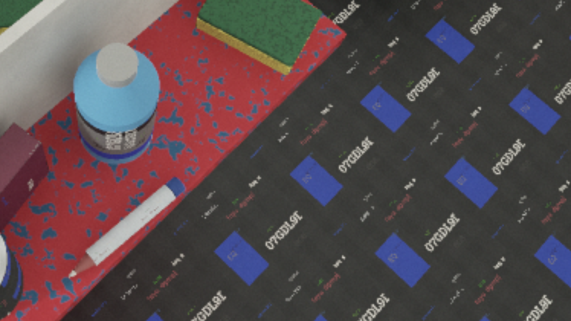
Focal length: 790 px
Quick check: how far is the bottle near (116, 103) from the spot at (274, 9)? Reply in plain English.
A straight line from the bottle near (116, 103) to the spot at (274, 9) would be 8.4 inches long.
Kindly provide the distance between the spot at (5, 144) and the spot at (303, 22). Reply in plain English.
Taking depth into account, the spot at (5, 144) and the spot at (303, 22) are 11.6 inches apart.
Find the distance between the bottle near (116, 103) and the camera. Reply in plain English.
From the viewpoint of this photo, the bottle near (116, 103) is 22.6 inches away.
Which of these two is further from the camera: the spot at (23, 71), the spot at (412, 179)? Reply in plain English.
Checking the spot at (23, 71) against the spot at (412, 179), the farther from the camera turns out to be the spot at (412, 179).
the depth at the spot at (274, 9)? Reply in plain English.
In this image, the depth of the spot at (274, 9) is roughly 28.7 inches.
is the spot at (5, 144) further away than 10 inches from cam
Yes.
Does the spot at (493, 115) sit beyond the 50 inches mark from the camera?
Yes.
